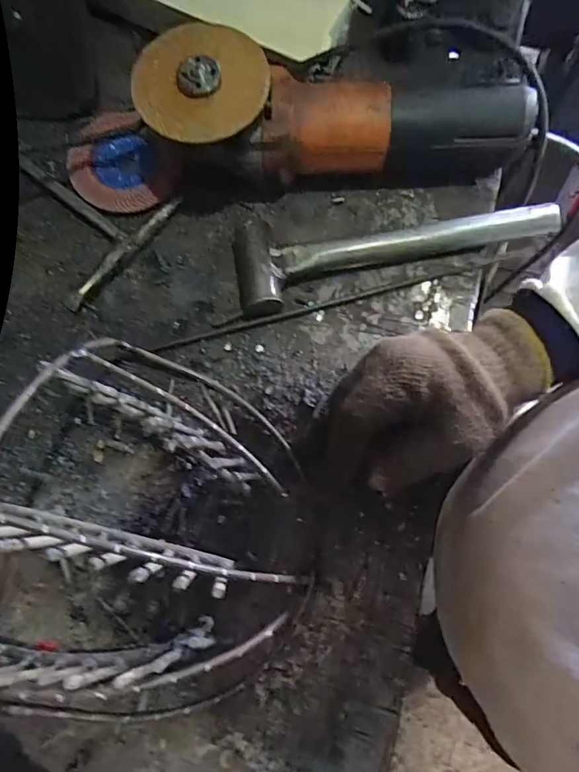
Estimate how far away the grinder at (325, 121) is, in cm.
37.6
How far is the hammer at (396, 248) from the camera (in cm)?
39.1
